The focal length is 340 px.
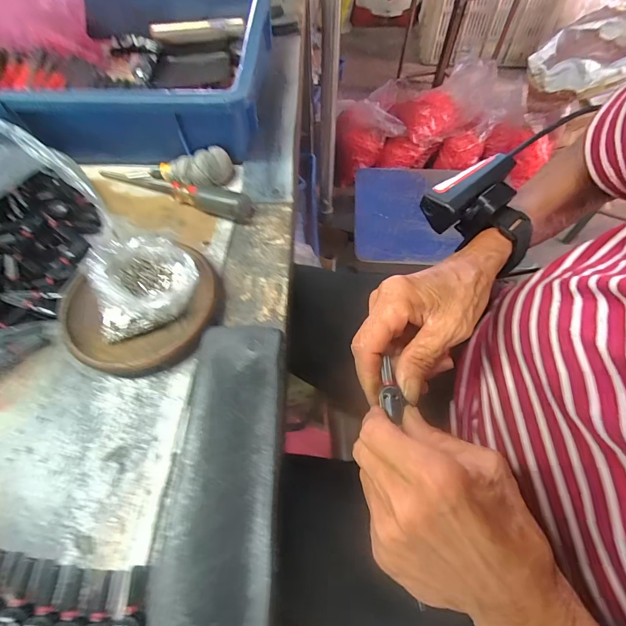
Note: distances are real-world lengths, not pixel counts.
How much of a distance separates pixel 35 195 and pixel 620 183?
469 mm

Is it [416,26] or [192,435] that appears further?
[416,26]

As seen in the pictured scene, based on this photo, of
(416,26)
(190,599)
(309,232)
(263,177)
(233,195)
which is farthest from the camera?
(416,26)

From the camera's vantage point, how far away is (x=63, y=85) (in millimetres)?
351

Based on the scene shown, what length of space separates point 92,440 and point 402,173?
113.3cm

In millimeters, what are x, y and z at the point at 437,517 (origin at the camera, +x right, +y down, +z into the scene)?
(55, 90, 152)

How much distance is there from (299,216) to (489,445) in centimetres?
89.8

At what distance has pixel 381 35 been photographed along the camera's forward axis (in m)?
1.911

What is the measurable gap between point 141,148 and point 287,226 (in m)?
0.172

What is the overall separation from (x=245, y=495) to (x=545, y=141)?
1348mm

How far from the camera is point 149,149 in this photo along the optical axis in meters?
0.349

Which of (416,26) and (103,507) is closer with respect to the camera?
(103,507)

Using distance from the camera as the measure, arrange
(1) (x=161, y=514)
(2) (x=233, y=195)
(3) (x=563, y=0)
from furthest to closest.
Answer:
(3) (x=563, y=0) > (2) (x=233, y=195) > (1) (x=161, y=514)

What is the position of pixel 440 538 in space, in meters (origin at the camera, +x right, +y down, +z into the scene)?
(0.057, 0.101, 0.154)

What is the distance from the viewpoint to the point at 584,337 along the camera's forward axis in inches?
8.08

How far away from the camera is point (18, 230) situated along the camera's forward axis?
0.288 m

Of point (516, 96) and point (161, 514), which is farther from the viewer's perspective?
point (516, 96)

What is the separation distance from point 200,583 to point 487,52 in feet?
6.949

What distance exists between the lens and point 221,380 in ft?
0.777

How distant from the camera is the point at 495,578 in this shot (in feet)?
0.489

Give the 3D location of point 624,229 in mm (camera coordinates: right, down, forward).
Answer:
(226, -61, 250)

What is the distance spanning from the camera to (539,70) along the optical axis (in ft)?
3.487

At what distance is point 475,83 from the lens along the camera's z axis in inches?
42.89
